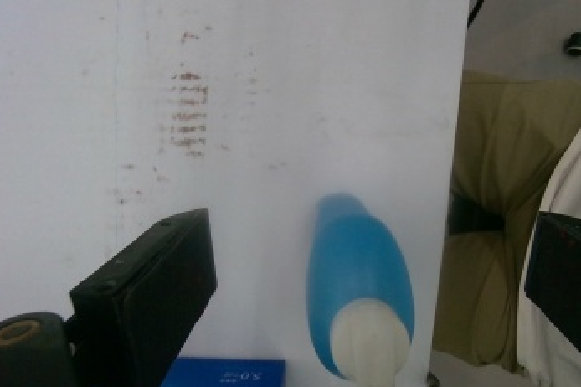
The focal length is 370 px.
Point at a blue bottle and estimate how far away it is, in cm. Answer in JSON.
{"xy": [360, 307], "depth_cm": 14.9}
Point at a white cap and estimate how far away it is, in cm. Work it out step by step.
Position in the image: (369, 332)
Opposite edges: (338, 313), (396, 371)
Apparent size = sqrt((396 - 338)^2 + (371 - 313)^2) = 82 px
Actual size: about 3.1 cm
Distance from the camera = focal length * actual size / apparent size = 370 * 3.1 / 82 = 14.0 cm
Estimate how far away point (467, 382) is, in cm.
106.3
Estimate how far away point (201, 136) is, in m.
0.316
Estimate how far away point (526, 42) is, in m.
0.943
